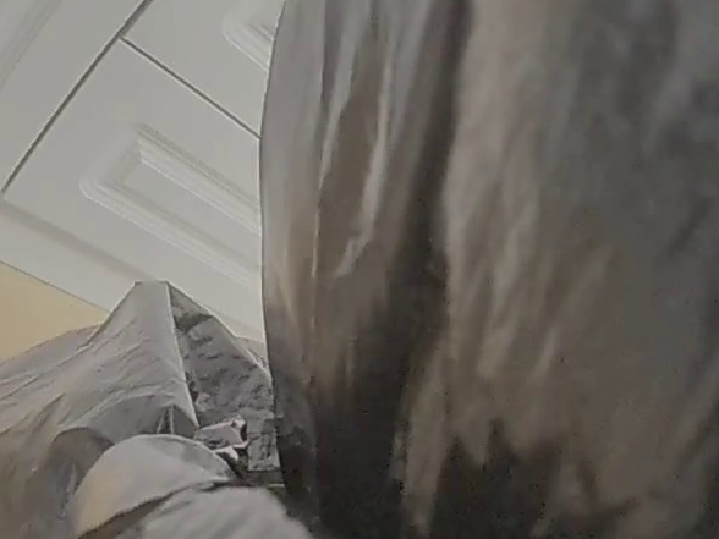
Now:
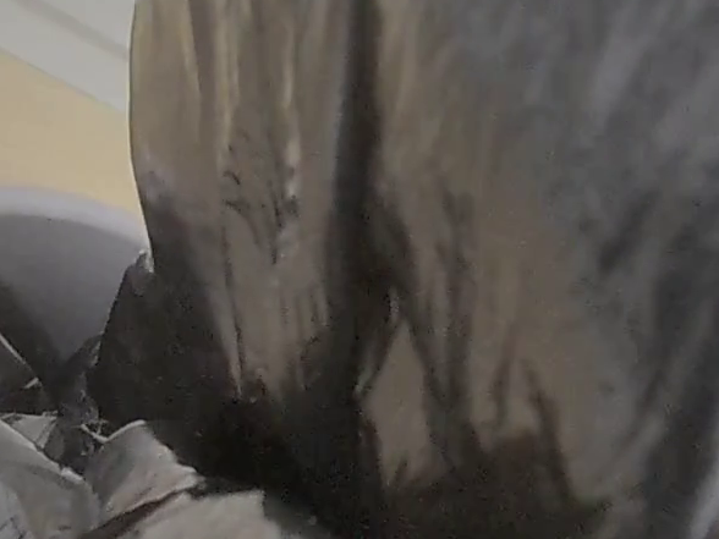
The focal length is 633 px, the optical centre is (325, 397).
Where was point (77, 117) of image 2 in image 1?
[41, 304]
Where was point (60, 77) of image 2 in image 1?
[24, 269]
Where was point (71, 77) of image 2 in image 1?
[33, 269]
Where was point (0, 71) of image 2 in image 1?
out of view
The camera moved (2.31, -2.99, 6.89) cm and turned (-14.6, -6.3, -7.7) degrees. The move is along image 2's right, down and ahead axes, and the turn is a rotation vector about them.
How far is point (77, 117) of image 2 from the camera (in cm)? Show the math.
Match in image 1: (41, 304)
Lens distortion: too large to triangulate
Depth ≈ 49.1 cm
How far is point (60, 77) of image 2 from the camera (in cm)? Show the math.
Match in image 1: (24, 269)
Lens distortion: too large to triangulate
Depth ≈ 47.7 cm
